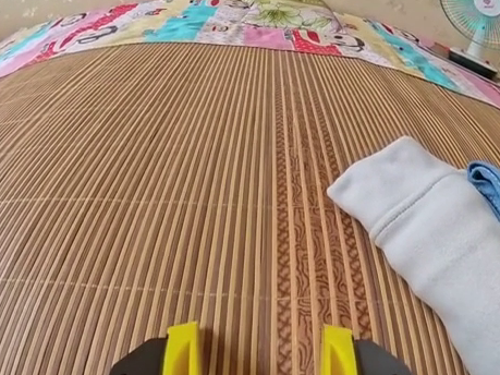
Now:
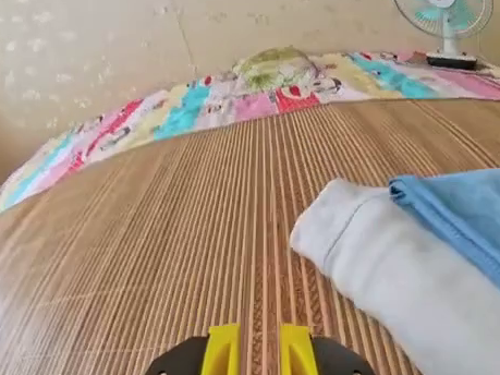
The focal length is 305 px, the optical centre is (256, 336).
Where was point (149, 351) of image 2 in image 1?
[126, 292]
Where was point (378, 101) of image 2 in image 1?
[403, 74]
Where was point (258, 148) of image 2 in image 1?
[275, 78]
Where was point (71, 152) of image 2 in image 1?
[43, 42]
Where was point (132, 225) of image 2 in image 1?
[109, 123]
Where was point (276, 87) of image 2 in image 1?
[292, 27]
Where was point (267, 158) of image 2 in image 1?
[287, 90]
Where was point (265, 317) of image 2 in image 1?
[294, 276]
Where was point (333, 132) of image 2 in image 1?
[361, 88]
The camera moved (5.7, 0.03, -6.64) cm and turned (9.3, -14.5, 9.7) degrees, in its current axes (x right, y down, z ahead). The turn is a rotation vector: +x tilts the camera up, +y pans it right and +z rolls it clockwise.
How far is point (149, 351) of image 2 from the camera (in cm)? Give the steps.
Match in image 1: (126, 292)
Lens distortion: too large to triangulate
Depth by eye ≈ 24.4 cm
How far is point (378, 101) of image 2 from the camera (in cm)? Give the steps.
Match in image 1: (403, 74)
Lens distortion: too large to triangulate
Depth by eye ≈ 48.1 cm
